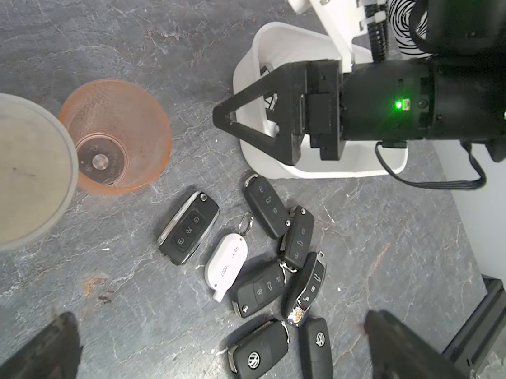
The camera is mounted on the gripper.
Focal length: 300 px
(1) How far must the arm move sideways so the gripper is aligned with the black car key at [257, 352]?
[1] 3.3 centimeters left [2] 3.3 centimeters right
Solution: 2
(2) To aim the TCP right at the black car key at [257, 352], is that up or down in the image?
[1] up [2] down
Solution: 2
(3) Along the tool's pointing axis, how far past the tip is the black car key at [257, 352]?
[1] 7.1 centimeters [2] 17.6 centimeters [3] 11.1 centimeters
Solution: 3
